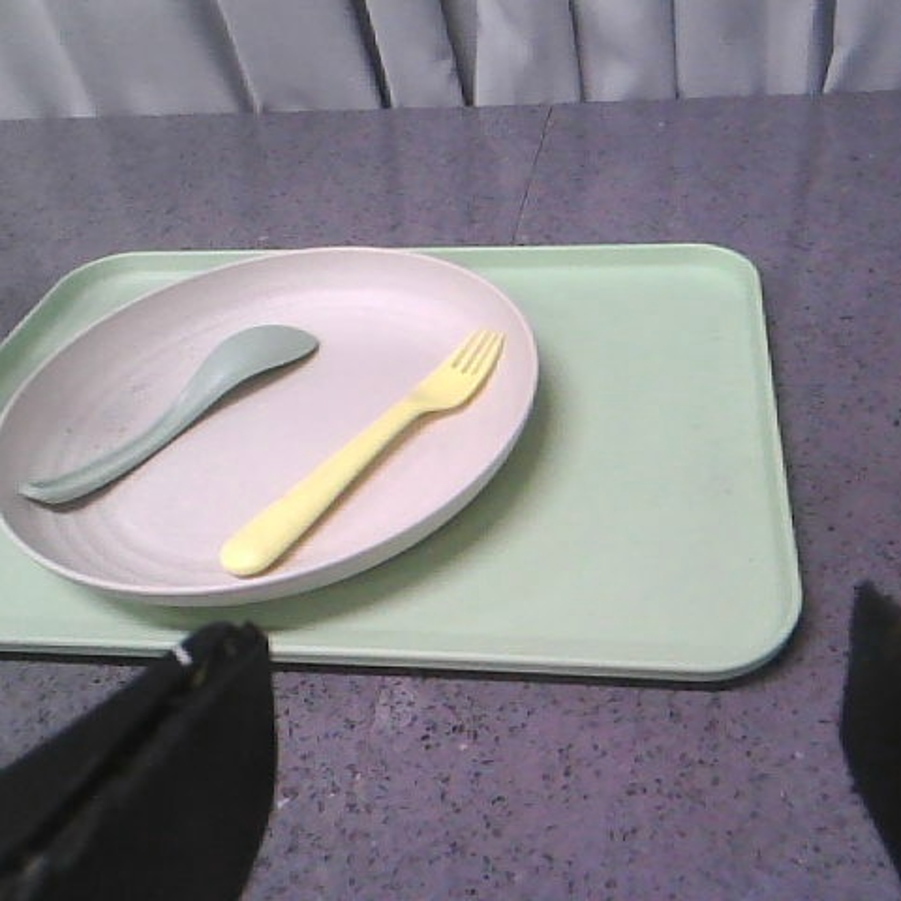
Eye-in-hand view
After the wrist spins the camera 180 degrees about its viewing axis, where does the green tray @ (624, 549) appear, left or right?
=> left
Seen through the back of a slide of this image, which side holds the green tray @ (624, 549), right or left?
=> left
